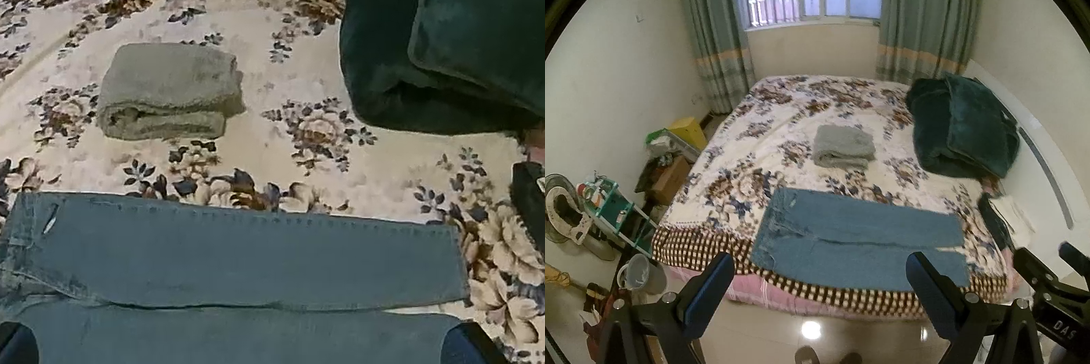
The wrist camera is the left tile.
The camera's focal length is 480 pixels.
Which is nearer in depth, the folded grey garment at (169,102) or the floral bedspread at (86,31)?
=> the folded grey garment
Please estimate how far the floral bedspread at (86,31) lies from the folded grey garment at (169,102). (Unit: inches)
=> ~19.9 inches
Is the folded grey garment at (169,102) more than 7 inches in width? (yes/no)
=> yes
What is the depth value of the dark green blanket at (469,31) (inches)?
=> ~32.5 inches
